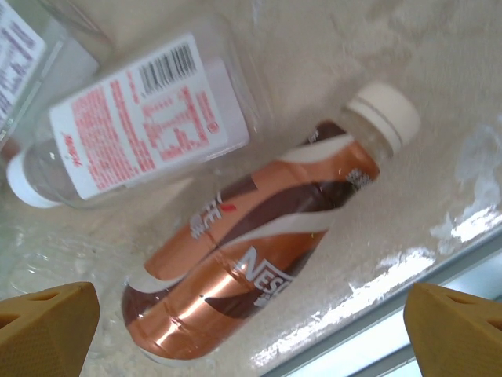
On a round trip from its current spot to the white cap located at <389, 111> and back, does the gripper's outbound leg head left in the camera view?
no
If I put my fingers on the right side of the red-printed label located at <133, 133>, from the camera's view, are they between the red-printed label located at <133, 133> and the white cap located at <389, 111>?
yes
